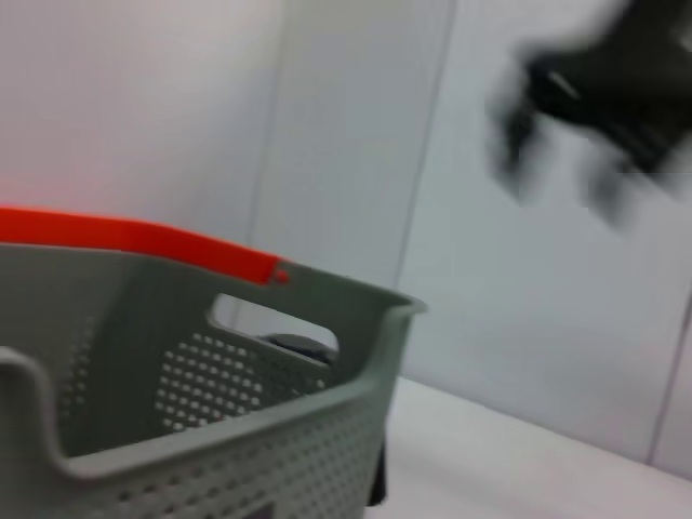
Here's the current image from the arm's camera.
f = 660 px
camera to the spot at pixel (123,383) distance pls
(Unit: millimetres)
492
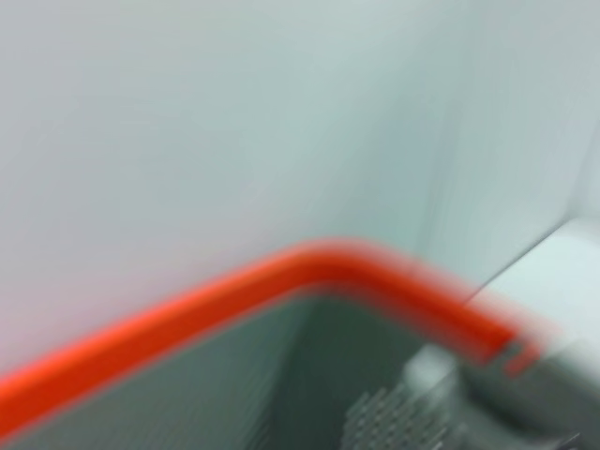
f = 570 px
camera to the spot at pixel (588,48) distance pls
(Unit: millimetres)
585
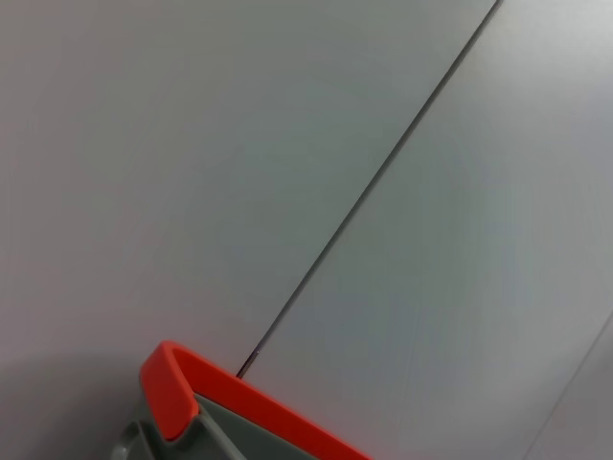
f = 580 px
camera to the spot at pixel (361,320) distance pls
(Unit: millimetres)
545
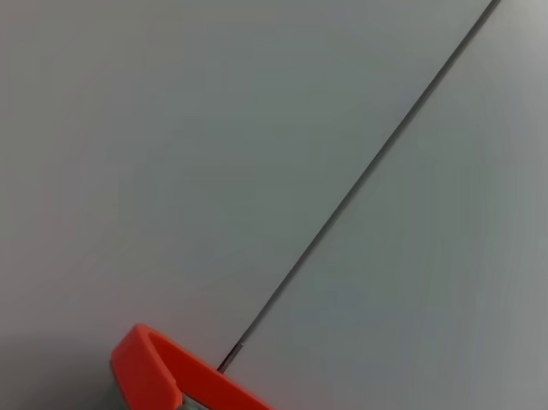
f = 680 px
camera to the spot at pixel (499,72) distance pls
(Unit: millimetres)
566
